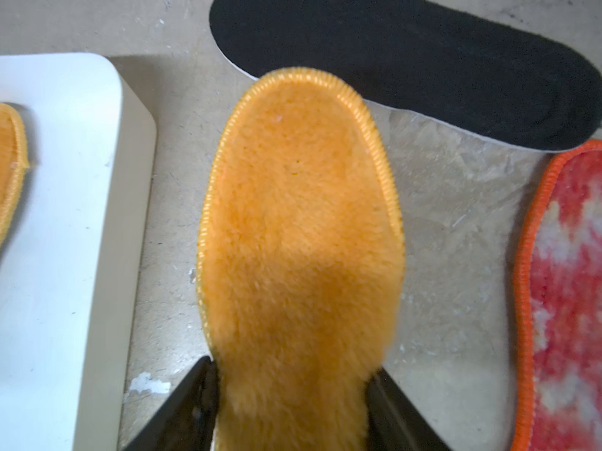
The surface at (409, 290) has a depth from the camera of 15 centimetres.
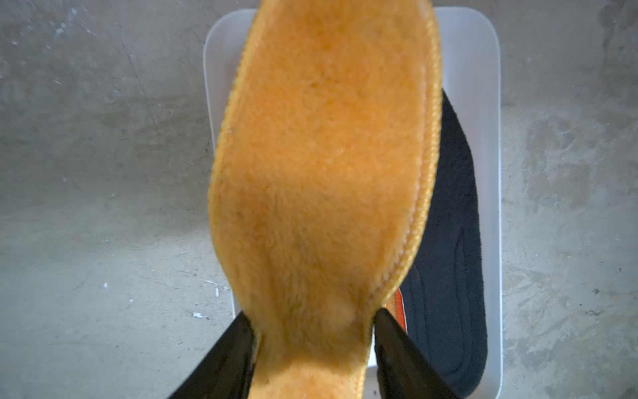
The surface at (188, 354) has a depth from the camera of 18 centimetres.
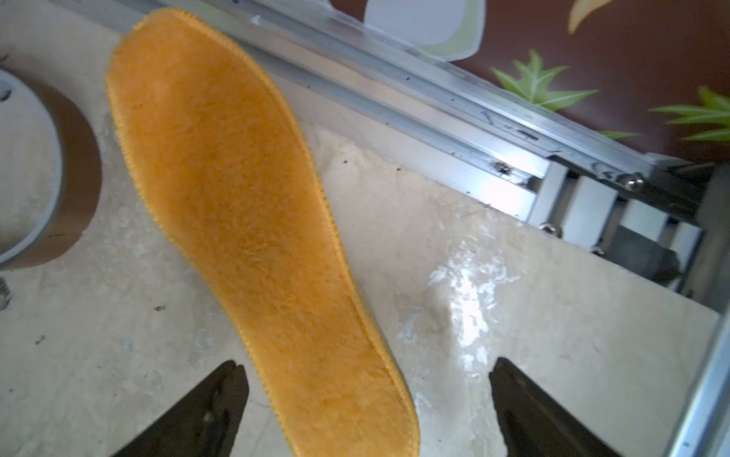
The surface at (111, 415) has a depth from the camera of 13 centimetres.
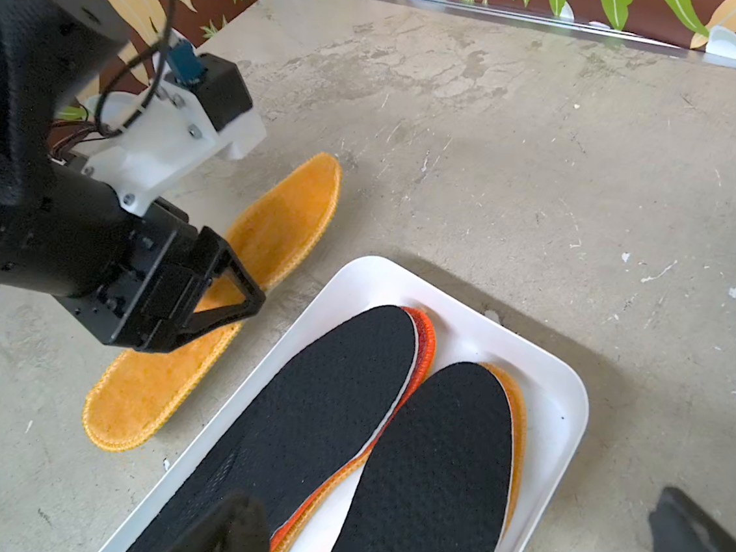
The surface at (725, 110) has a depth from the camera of 33 centimetres.
